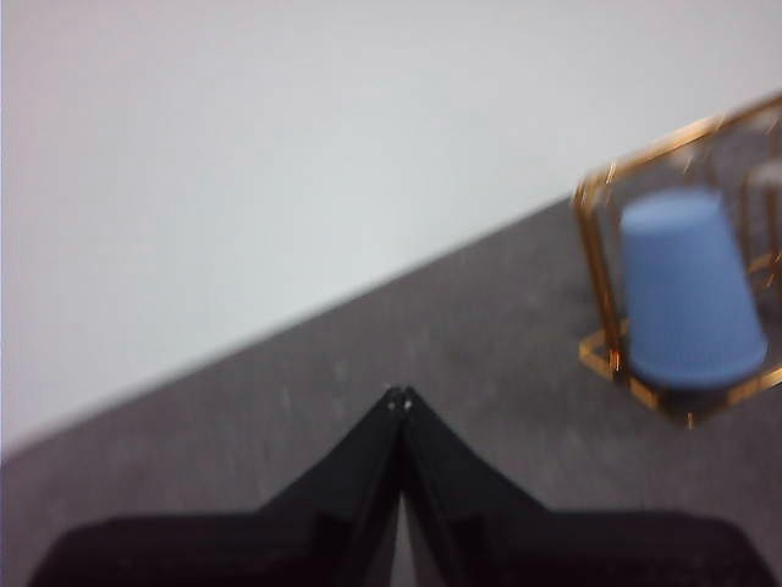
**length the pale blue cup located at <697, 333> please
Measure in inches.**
5.1 inches

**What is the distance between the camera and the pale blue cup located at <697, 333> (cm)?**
34.3 centimeters

